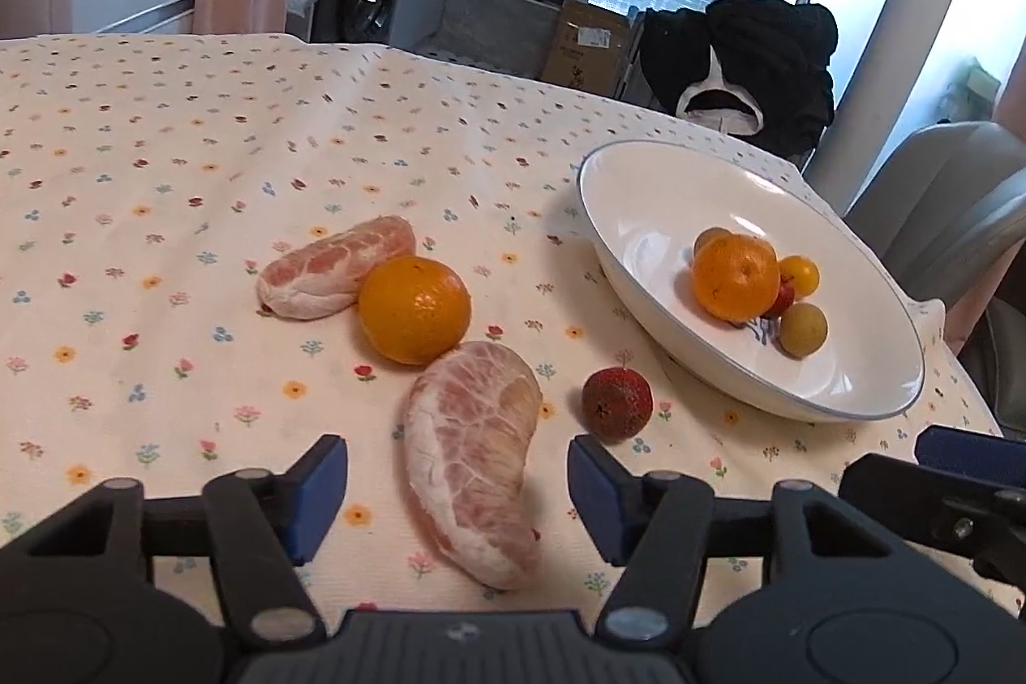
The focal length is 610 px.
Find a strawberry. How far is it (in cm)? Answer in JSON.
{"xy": [617, 405], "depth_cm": 20.1}
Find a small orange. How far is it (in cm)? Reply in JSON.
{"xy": [414, 306], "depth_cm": 19.8}
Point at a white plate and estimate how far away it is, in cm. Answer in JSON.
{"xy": [649, 195], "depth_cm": 31.9}
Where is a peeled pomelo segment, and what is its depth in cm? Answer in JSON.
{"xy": [473, 408], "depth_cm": 18.4}
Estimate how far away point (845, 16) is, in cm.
119.9
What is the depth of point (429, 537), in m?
0.17
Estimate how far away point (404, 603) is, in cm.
14.9
